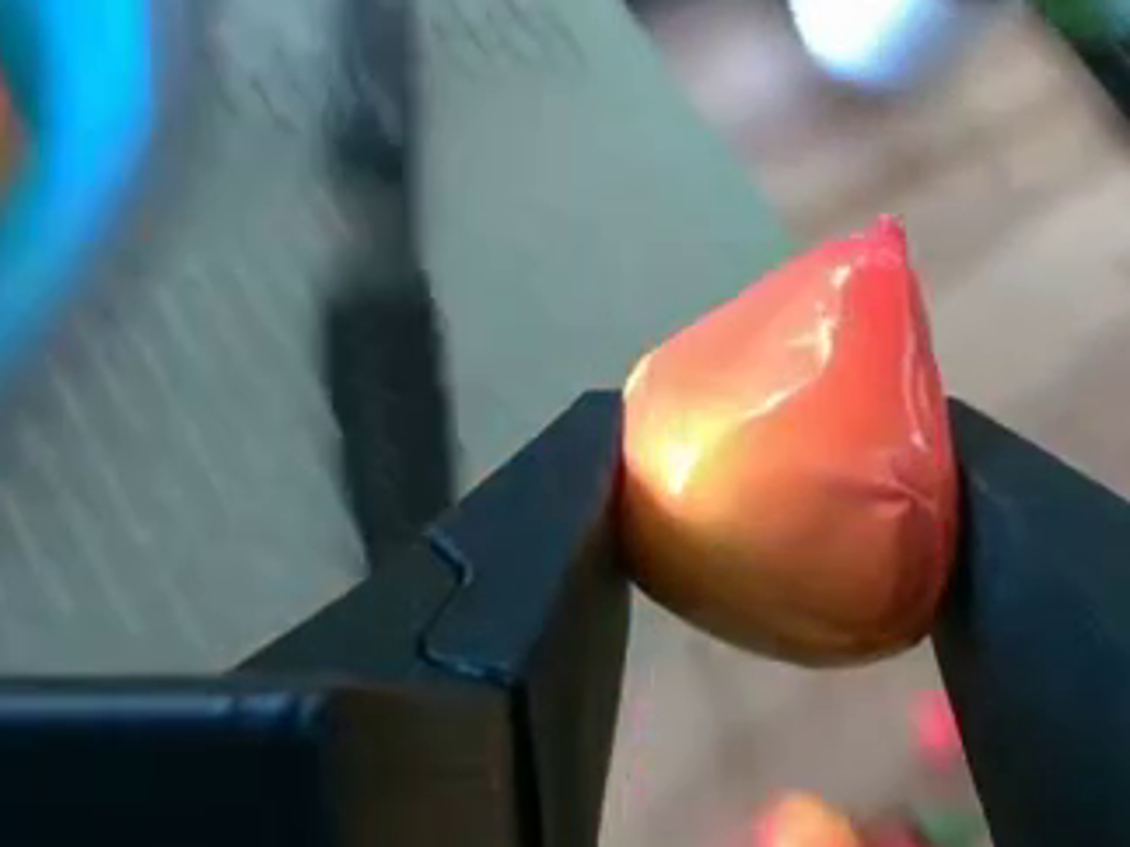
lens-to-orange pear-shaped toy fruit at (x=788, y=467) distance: 0.08 metres.
